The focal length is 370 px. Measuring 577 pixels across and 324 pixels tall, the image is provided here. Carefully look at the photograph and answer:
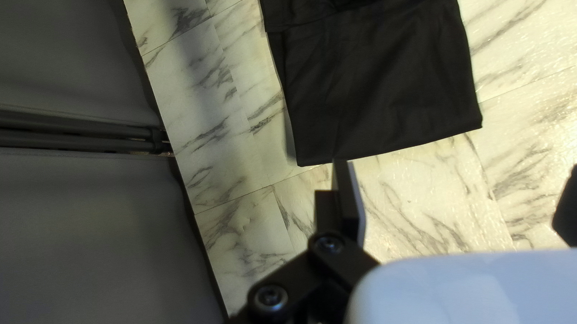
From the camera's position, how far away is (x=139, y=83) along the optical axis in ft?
2.264

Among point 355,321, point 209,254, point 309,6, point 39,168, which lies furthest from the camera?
point 209,254

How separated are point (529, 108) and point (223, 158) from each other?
1.529ft

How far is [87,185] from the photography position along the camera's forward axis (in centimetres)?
50.8

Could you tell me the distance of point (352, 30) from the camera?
563 mm

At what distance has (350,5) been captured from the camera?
0.563 m

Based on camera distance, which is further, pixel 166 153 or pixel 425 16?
pixel 166 153

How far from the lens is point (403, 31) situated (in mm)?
531

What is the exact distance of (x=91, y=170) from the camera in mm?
524

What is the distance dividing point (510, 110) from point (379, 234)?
9.89 inches

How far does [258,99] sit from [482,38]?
1.133 feet

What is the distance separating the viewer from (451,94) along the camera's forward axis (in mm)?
502

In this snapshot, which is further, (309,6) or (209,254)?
(209,254)

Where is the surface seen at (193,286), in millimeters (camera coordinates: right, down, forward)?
(-157, 207, 606)

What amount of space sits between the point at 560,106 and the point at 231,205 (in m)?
0.505

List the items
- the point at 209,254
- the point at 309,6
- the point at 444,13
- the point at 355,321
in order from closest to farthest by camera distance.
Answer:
the point at 355,321 < the point at 444,13 < the point at 309,6 < the point at 209,254

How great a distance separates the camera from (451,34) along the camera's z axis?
0.509 metres

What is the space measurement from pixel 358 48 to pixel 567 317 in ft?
1.773

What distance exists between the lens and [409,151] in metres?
0.536

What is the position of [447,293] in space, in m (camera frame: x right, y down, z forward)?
(0.030, 0.025, 0.067)

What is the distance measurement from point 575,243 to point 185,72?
0.636 metres

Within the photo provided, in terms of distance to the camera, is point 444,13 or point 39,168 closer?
point 39,168

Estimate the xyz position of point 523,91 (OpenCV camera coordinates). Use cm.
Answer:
(31.7, -9.5, 48.9)
